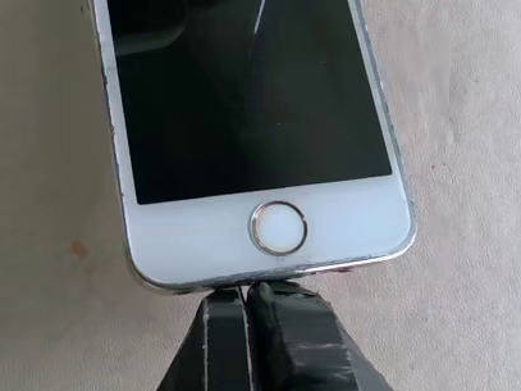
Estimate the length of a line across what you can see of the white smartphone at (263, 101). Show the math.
True size: about 5.5 cm
Endpoints: (112, 124), (379, 85)
Size in pixels = sqrt((379 - 112)^2 + (124 - 85)^2) = 270 px
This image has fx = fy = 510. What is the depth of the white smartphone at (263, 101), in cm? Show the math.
Distance from the camera = focal length * true size / size in pixels = 510 * 5.5 / 270 = 10.4 cm
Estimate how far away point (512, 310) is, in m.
0.121
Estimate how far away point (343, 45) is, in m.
0.104
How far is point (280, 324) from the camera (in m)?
0.076
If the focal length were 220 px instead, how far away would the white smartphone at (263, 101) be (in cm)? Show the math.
Distance from the camera = focal length * true size / size in pixels = 220 * 5.5 / 270 = 4.5 cm
